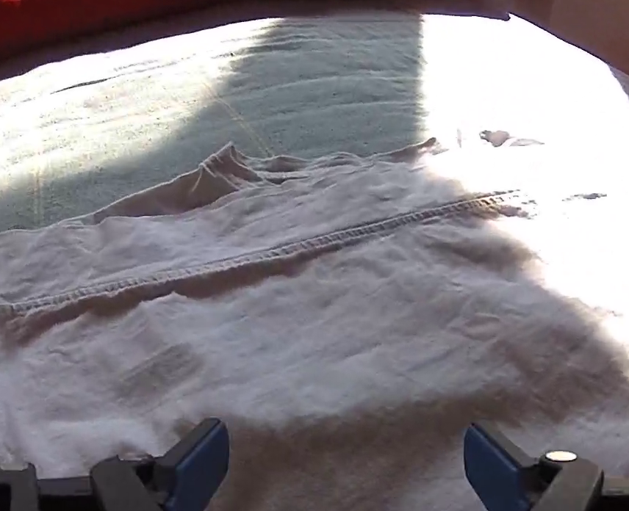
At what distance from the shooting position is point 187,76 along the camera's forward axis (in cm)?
49.3

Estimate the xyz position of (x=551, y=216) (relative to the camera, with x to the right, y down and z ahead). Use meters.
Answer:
(0.144, -0.025, 0.312)

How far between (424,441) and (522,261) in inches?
4.88

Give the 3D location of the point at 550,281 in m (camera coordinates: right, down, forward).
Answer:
(0.122, 0.012, 0.265)

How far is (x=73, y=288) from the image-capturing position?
249 millimetres

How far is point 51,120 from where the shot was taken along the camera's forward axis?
0.43 metres

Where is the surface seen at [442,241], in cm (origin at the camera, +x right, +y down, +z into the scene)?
(6.7, -0.8, 28.3)

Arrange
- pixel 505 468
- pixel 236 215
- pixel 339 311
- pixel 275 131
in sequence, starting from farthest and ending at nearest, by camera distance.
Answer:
pixel 275 131 > pixel 236 215 > pixel 339 311 > pixel 505 468

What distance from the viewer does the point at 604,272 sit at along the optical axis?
0.908ft

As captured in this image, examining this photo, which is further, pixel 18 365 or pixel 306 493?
pixel 18 365

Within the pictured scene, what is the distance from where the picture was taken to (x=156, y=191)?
1.043 feet

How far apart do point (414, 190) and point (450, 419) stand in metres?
0.16

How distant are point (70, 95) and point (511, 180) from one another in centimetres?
39.5

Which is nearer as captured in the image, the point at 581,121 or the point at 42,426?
the point at 42,426

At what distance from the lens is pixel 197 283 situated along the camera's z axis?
257mm

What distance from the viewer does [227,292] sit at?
25.4 centimetres

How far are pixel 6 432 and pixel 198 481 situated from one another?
0.388 feet

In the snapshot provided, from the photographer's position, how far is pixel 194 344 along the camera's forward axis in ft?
0.74

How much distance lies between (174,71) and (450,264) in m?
0.36

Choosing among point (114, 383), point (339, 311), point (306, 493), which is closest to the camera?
point (306, 493)

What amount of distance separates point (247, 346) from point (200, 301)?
0.120ft

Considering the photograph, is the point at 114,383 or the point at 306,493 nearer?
the point at 306,493

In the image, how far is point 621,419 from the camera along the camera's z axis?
207 mm
